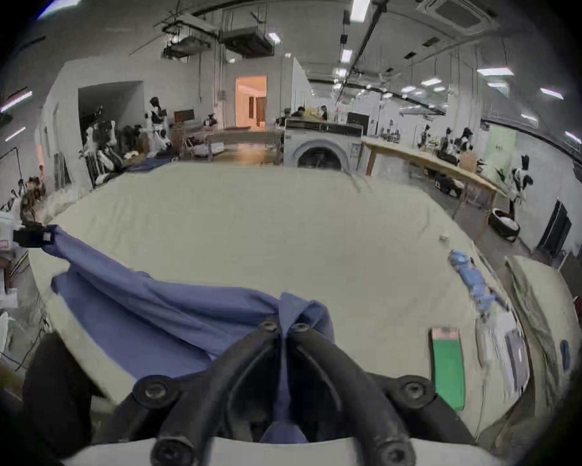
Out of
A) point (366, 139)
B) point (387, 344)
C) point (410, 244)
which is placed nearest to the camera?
point (387, 344)

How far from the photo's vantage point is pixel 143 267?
0.31m

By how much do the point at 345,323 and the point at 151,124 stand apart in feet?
14.26

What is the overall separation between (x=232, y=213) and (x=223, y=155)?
5.622 ft

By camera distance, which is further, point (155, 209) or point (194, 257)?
point (155, 209)

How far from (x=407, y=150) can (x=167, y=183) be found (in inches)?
73.47

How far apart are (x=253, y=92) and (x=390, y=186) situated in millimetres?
6458

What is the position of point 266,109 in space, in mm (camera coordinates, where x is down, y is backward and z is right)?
(-4120, -5252, -796)

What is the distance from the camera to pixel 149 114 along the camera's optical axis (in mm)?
2380

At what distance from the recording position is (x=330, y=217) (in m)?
0.53

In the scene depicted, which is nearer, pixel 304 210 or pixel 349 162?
pixel 304 210

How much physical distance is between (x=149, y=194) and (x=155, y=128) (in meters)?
3.55

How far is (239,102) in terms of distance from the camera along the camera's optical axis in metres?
5.24

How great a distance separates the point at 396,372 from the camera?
191 mm

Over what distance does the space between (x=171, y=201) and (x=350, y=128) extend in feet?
4.11

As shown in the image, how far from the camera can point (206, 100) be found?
453.7cm

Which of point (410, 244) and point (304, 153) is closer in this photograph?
point (410, 244)

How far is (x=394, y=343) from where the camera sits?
0.23 meters

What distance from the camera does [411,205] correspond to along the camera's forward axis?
68.7 centimetres

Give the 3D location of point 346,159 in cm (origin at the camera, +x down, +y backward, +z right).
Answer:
(-57.2, -131.9, 43.7)

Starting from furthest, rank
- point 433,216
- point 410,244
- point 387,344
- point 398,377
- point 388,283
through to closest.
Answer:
point 433,216 → point 410,244 → point 388,283 → point 387,344 → point 398,377

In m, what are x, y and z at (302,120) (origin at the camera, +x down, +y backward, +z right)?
(-0.833, -1.211, 0.096)

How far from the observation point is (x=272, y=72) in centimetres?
443.6
